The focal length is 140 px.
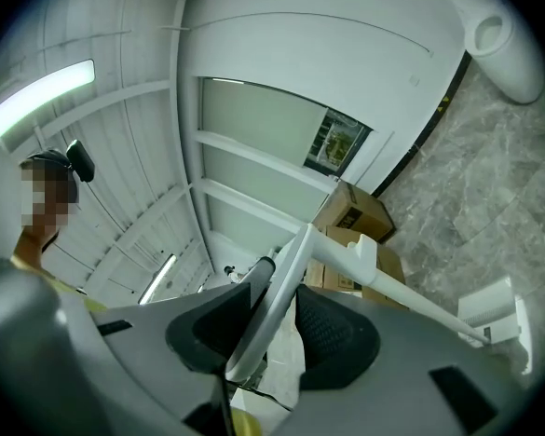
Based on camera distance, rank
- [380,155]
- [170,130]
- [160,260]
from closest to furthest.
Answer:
[380,155]
[170,130]
[160,260]

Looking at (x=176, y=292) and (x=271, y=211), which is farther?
(x=176, y=292)

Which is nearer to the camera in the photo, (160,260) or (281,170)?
(281,170)

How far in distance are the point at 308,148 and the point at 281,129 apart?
37.5 centimetres

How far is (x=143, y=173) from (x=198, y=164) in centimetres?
86.4

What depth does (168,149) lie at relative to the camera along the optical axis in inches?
65.77

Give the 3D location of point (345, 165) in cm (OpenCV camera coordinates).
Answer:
(90.8, -65.6, 159.0)

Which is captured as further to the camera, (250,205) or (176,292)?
(176,292)

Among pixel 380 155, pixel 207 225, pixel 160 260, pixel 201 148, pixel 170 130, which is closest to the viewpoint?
pixel 380 155

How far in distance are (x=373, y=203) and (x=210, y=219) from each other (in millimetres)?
3257

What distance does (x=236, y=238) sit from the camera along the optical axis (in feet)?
11.16

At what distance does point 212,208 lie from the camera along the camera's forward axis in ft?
9.51

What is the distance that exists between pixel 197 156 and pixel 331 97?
1.96 metres

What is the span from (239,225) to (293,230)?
1.25 m

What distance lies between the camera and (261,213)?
7.531 ft

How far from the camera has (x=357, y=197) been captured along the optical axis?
3.503 ft

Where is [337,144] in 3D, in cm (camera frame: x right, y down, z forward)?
(77.1, -86.2, 147.1)

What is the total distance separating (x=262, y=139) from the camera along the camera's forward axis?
1.60m

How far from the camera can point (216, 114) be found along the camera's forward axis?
151.6 cm

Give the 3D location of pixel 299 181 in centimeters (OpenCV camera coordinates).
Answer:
(35.0, -47.6, 177.5)

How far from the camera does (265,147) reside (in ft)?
5.46

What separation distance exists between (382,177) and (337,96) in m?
0.91

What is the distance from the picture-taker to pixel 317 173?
63.48 inches
